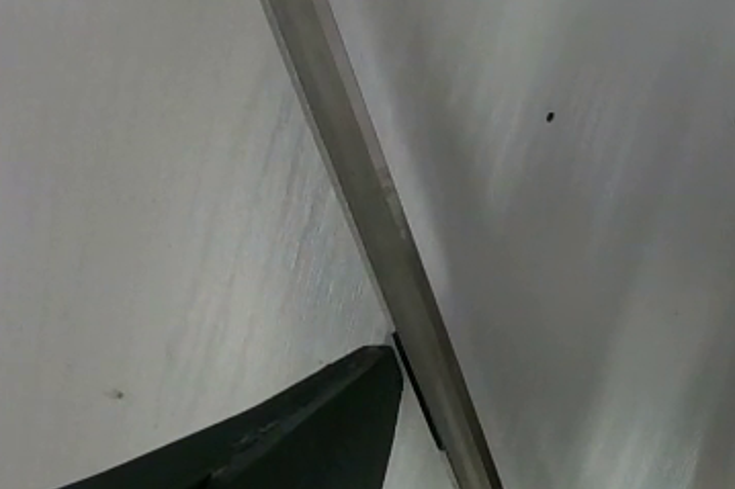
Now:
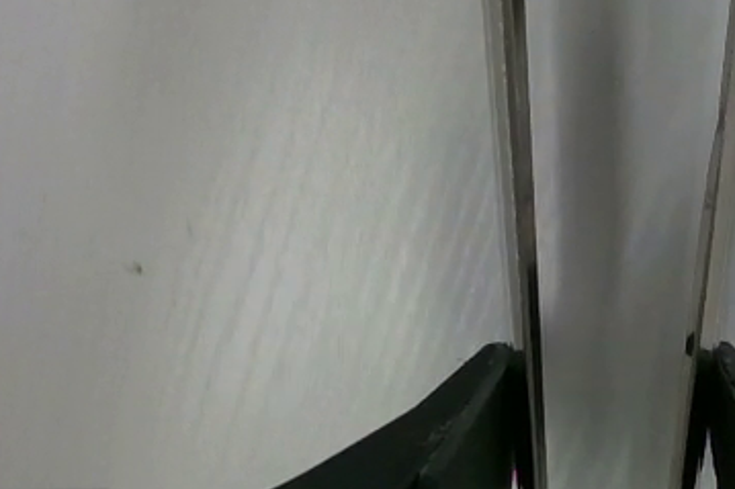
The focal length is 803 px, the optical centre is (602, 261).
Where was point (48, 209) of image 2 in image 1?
[22, 339]
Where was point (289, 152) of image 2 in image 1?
[269, 281]
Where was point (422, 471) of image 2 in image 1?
on the gripper
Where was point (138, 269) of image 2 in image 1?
[118, 395]
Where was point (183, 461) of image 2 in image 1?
out of view
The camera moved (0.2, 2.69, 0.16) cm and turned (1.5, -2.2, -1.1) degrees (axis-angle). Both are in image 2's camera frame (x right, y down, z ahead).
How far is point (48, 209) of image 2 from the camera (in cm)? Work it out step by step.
In image 1: (22, 339)
Lens distortion: too large to triangulate
Depth by eye: about 15.5 cm
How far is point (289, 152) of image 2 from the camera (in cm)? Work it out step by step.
In image 1: (269, 281)
Lens distortion: small
With the camera's turn undone = (269, 281) rotated by (-1.5, 2.2, 1.1) degrees = (304, 296)
Disparity in y = 296 - 152 = 144 px
Pixels from centre = 296 - 261 = 35 px
Depth = (focal length * move down - pixels from centre * move ahead) / disparity = (803 * 2.69 - 35 * 0.16) / 144 = (2160.07 - 5.6) / 144 = 2154.47 / 144 = 15.0 cm
